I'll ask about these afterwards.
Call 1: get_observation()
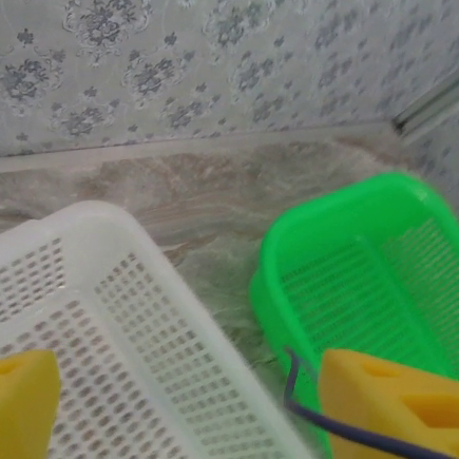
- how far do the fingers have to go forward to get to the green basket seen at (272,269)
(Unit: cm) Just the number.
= 22.6
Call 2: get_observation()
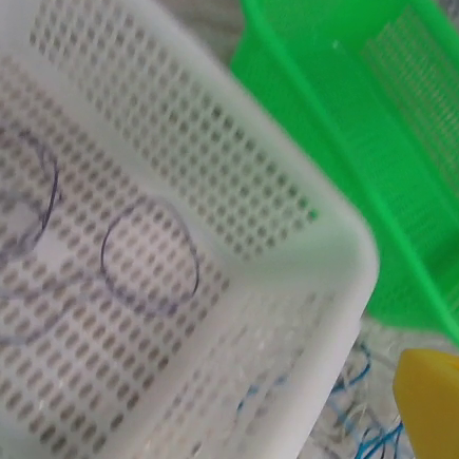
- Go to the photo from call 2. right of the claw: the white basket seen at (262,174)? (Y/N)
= Y
